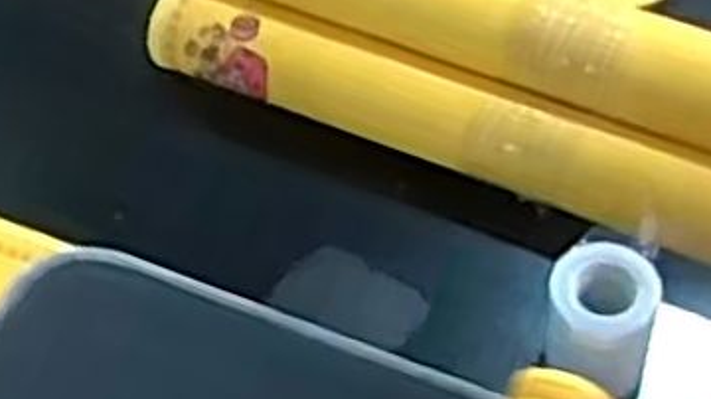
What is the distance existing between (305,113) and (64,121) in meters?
0.186

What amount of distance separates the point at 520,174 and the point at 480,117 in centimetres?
4.1

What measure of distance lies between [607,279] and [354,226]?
0.178 m

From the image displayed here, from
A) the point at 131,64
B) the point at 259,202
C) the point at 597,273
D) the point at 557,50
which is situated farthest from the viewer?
the point at 131,64

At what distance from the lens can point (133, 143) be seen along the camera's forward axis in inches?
33.68

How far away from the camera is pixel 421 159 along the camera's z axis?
78.4 centimetres

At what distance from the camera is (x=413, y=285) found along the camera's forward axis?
73.8cm

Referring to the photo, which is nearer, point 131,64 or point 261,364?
point 261,364

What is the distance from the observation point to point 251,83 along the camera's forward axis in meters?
0.821

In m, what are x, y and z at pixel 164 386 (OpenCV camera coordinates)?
(-0.096, 0.094, 0.658)

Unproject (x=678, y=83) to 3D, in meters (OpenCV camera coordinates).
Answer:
(0.177, -0.063, 0.710)

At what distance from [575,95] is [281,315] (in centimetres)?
20.6

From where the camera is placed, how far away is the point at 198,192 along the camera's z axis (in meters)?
0.824

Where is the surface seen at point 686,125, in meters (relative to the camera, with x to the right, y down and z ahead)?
(0.181, -0.041, 0.708)

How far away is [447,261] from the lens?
0.742m

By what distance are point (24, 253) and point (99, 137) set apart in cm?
14.0

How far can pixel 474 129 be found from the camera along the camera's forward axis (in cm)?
75.6

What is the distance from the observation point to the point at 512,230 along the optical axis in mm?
757

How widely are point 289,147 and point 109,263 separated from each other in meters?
0.152

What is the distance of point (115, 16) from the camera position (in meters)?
0.915

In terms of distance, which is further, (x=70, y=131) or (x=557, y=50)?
(x=70, y=131)

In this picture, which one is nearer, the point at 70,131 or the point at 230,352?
the point at 230,352

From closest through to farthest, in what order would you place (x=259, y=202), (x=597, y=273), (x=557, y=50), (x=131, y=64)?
(x=597, y=273) < (x=557, y=50) < (x=259, y=202) < (x=131, y=64)
